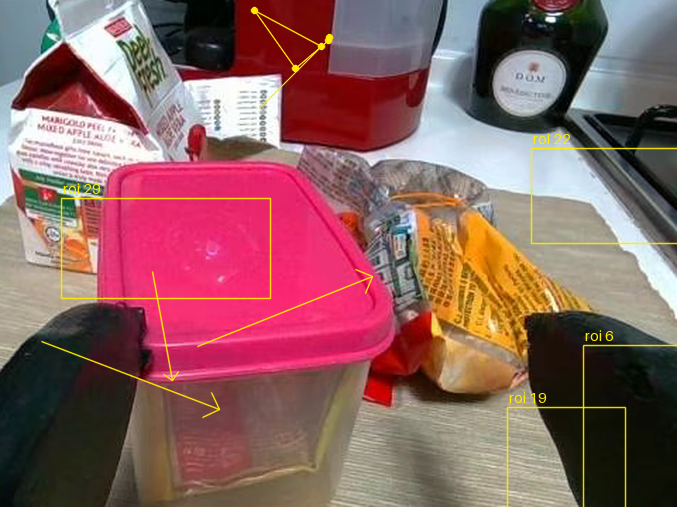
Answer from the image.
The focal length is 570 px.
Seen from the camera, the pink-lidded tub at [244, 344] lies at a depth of 4.3 inches.
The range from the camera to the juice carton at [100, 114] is 8.0 inches.
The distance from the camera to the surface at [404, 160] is 9.8 inches.
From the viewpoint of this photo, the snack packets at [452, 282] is 7.1 inches away.
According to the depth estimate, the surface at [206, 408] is 4.7 inches from the camera.
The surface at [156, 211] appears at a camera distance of 6.0 inches.
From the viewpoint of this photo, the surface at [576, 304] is 7.4 inches away.
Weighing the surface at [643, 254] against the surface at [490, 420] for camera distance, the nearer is the surface at [490, 420].
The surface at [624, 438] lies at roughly 3.0 inches from the camera.
